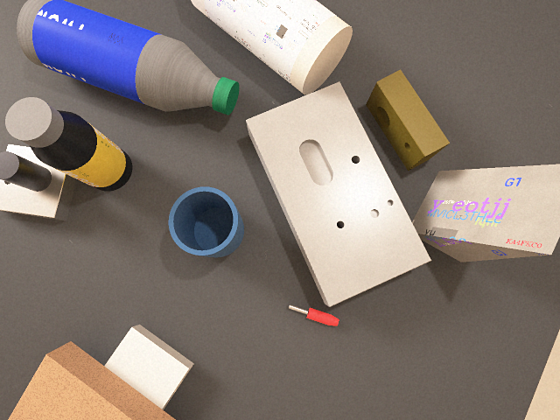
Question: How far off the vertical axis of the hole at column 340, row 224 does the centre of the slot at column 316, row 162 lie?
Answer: ~6 centimetres

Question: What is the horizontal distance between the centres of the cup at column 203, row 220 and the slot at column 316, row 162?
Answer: ~10 centimetres

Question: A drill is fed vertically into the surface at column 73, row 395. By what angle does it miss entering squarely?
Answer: ~14°

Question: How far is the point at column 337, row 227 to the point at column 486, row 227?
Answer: ~11 centimetres

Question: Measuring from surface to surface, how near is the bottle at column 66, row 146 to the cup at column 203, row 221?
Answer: ~7 centimetres

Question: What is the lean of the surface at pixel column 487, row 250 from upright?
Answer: ~0°

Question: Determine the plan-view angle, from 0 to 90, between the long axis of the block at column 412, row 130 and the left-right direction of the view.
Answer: ~61°

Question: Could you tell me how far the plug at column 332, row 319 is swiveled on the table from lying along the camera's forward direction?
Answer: ~70°

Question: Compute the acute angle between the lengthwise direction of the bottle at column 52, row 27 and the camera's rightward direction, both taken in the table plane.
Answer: ~21°

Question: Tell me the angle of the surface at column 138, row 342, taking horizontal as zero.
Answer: ~0°

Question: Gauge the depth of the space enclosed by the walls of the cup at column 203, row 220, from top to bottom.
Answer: ~6 centimetres

